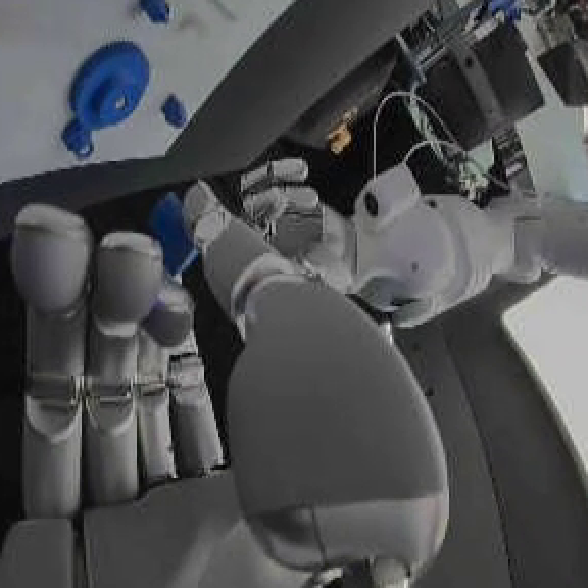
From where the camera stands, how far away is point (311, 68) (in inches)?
16.69

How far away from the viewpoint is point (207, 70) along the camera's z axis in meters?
0.231

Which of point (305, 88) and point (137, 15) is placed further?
point (305, 88)

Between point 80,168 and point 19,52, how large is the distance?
141 mm

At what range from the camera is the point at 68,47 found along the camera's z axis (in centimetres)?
9.7

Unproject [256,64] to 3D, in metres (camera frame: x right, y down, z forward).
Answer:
(-0.034, -0.226, 0.296)

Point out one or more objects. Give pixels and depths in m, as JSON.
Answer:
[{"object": "round blue disc", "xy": [113, 84], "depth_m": 0.133}]

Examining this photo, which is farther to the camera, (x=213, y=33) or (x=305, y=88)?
(x=305, y=88)

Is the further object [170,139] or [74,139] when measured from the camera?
[170,139]

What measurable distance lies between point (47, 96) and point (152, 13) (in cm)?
7.8

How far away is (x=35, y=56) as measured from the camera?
3.22 inches

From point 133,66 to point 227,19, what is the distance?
0.096 meters

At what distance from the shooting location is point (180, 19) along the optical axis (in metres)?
0.151

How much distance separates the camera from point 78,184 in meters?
0.214

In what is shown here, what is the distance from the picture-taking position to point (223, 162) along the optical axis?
544mm

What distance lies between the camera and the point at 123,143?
0.221 meters

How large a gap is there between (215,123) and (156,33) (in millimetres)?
222

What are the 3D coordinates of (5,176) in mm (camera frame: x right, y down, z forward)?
(-198, -74, 117)
